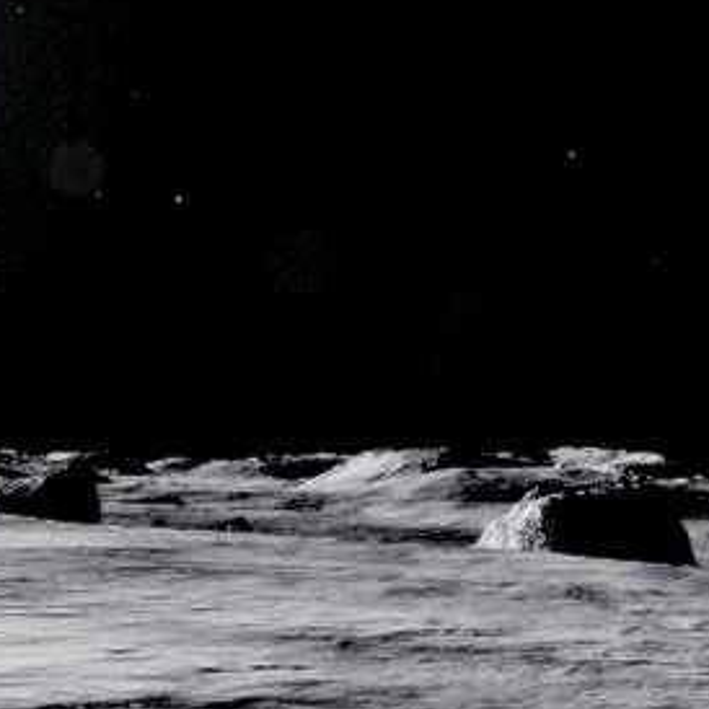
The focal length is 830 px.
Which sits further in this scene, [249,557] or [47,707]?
[249,557]

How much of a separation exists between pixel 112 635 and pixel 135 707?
775 centimetres

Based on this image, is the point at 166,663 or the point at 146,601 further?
the point at 146,601

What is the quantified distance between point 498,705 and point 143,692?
6371 millimetres

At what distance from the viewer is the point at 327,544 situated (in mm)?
58566

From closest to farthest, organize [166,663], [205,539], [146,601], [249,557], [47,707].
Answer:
[47,707]
[166,663]
[146,601]
[249,557]
[205,539]

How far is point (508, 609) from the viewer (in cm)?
3378

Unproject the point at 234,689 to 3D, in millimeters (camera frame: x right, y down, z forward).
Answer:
(-2471, 6050, 16325)

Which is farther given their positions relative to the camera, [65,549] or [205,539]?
[205,539]

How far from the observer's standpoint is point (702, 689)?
67.4 ft

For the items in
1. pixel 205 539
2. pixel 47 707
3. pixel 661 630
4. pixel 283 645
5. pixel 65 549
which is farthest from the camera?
pixel 205 539

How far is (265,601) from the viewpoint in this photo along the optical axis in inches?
1219

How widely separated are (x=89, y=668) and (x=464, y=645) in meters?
10.6

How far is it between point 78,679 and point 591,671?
38.2 feet

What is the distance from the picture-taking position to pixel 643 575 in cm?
4992

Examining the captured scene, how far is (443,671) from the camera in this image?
20108 millimetres

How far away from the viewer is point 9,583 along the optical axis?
30.6 m

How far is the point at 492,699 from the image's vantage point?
1754 cm

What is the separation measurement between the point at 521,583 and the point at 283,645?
23.8m

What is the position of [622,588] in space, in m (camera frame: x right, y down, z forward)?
(11.18, 10.17, 43.81)

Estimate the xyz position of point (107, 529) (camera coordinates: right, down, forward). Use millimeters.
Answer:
(-18708, 12796, 61186)

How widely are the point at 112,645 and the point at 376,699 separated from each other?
6.82 m

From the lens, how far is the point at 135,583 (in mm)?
33464
